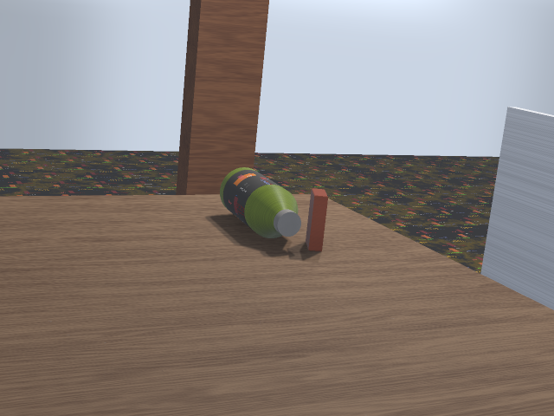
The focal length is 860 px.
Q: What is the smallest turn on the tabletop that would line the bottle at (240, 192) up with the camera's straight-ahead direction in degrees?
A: 22°.
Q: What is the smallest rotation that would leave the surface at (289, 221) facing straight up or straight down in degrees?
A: 90°.
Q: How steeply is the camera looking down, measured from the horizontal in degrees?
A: 13°.
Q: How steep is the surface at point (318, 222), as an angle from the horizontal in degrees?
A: 90°.
